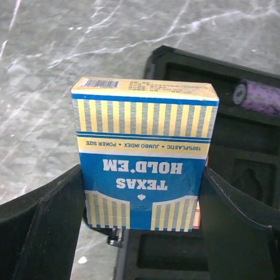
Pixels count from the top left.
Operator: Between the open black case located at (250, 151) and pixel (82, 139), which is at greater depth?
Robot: The open black case located at (250, 151).
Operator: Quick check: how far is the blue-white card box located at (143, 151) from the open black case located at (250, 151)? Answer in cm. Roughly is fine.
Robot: Approx. 27 centimeters.
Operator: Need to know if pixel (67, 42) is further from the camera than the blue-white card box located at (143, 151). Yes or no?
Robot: Yes.
